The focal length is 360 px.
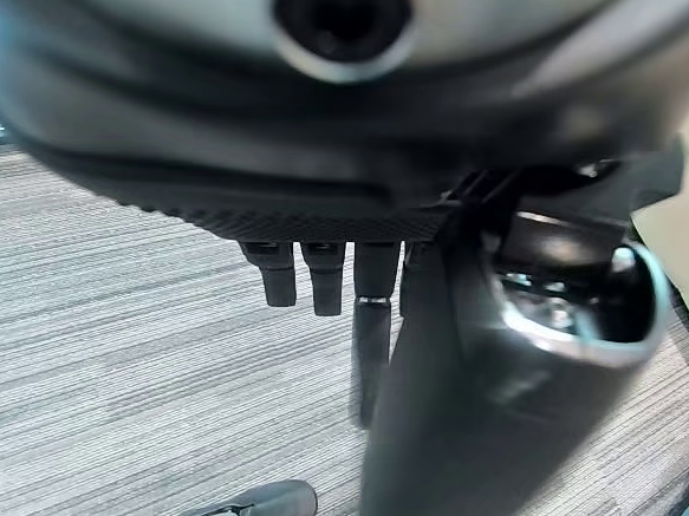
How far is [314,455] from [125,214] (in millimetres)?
489

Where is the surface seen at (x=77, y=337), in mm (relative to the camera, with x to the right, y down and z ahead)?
(-389, 117, 536)

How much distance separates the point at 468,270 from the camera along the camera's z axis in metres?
0.067

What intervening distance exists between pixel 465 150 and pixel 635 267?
0.135 ft

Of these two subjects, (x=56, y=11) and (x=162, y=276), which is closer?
(x=56, y=11)

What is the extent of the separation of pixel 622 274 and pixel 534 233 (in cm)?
1.9

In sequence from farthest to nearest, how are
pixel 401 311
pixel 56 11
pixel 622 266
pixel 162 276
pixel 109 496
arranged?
pixel 162 276, pixel 109 496, pixel 401 311, pixel 622 266, pixel 56 11

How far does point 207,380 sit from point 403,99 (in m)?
0.575

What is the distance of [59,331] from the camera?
1.756 ft

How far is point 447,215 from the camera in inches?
2.90

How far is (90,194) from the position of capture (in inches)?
24.36

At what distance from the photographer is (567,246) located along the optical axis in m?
0.064

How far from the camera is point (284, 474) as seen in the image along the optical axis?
1.678 ft

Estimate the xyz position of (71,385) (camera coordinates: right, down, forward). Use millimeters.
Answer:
(-384, 181, 513)

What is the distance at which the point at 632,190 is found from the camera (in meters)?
0.065

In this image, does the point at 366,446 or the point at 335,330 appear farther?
the point at 335,330

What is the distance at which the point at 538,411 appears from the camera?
61 mm

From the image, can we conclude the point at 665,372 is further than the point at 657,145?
Yes

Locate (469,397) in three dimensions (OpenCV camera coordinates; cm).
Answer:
(2.4, 2.6, 6.5)

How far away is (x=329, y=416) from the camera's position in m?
0.552

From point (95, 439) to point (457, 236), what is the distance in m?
0.612

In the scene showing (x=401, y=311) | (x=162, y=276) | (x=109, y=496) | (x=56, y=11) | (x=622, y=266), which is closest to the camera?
(x=56, y=11)

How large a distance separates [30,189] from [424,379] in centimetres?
75.6
